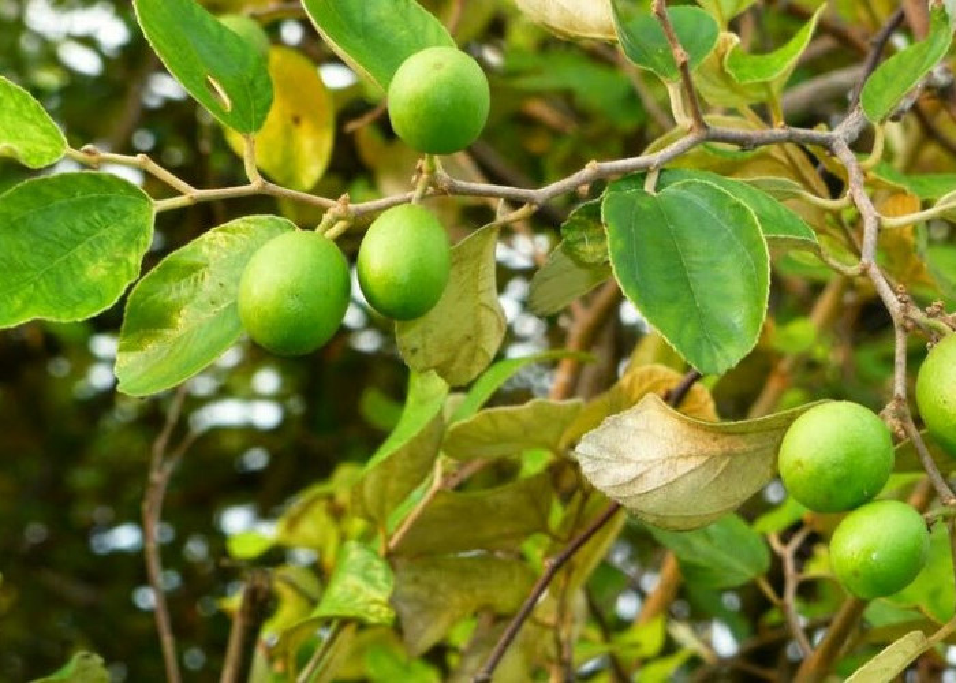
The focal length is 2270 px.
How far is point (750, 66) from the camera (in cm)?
57.2
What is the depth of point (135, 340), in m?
0.500
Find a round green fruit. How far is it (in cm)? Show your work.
Location: (294, 293)
Edge pixels: (269, 350), (318, 235)
Apparent span = √((318 − 269)² + (350 − 235)²) = 125 px
Actual span ≈ 2.6 cm
Distance from the camera = focal length × actual span ÷ apparent span = 2270 × 2.6 ÷ 125 = 47.2 cm
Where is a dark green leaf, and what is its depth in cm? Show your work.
Location: (693, 268)
Edge pixels: (639, 190), (746, 354)
Apparent span = √((746 − 639)² + (354 − 190)²) = 196 px
Actual span ≈ 4.1 cm
Distance from the camera = focal length × actual span ÷ apparent span = 2270 × 4.1 ÷ 196 = 47.5 cm
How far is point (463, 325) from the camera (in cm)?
53.9
